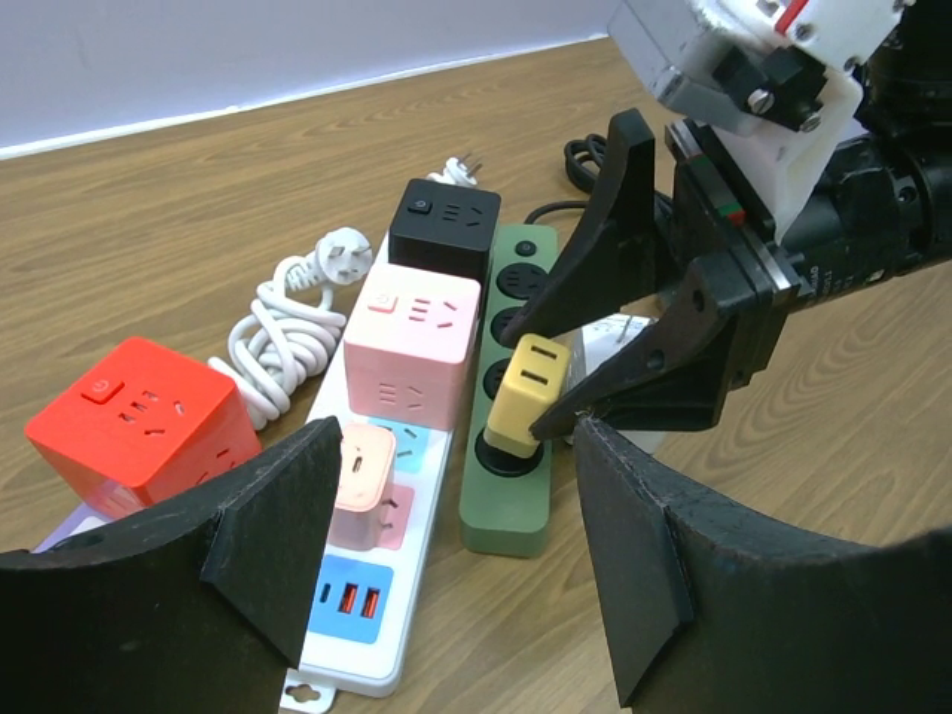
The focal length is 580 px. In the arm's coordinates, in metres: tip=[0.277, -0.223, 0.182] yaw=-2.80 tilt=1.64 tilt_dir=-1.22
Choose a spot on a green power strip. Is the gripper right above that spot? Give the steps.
Green power strip: pixel (503, 509)
Going straight down, the gripper lands at: (428, 645)
Gap right in the image ≈ 0.032 m
Gap up in the image ≈ 0.055 m
Image right, in the arm's axes = (cos(yaw), sin(yaw)) = (cos(-2.80), sin(-2.80)) = (-0.942, -0.335)
Image up, in the arm's axes = (-sin(yaw), cos(yaw)) = (0.335, -0.942)
Move = gap right · image right + gap up · image up = 0.032 · (-0.942, -0.335) + 0.055 · (0.335, -0.942) = (-0.012, -0.063) m
Goal = tip + move = (0.277, -0.223) + (-0.012, -0.063) = (0.265, -0.286) m
Distance to move = √((-0.012)² + (-0.063)²) = 0.064 m
Lined up (within 0.02 m)? 0.064 ≥ 0.02, so no
